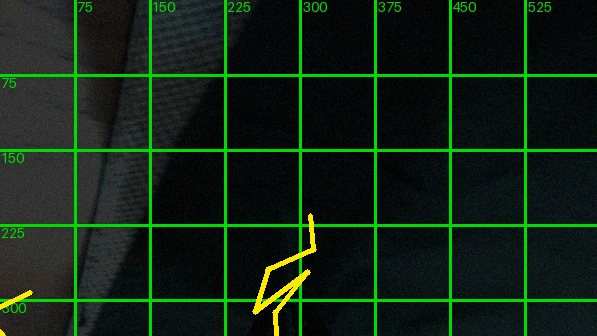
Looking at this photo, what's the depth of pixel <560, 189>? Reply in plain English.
Pixel <560, 189> sits 4.3 inches from the camera.
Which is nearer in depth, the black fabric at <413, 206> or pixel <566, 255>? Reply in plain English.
In this photo, of the black fabric at <413, 206> and pixel <566, 255>, the one closer to the camera is the black fabric at <413, 206>.
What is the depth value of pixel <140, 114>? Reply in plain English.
Pixel <140, 114> appears at a camera distance of 3.1 inches.
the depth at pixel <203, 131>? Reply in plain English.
Measured from the camera, pixel <203, 131> is 3.3 inches away.
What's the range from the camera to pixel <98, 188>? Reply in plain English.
Seen from the camera, pixel <98, 188> lies at a depth of 3.4 inches.
